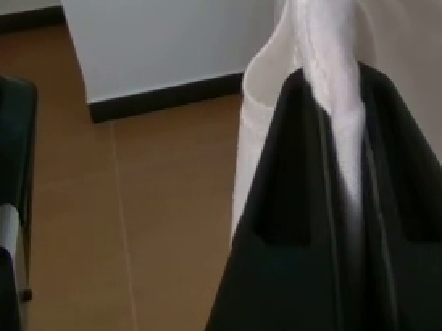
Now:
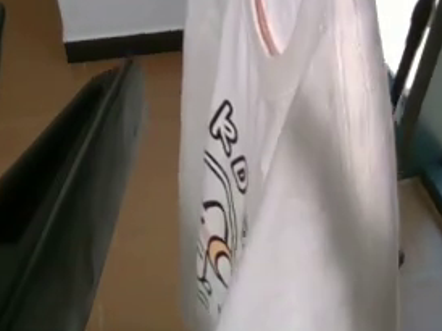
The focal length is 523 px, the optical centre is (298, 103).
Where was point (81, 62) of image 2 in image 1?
[106, 121]
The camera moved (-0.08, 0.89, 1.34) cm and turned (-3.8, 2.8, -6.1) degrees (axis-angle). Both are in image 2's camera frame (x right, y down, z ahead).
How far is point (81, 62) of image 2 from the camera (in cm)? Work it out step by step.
Same point in image 1: (106, 121)
Lens distortion: small
Corrected for the turn = (106, 121) rotated by (3.8, -2.8, 6.1) degrees = (77, 64)
Parallax in x = 77 − 81 = -4 px, too small to triangulate
Depth by eye ≈ 173.4 cm
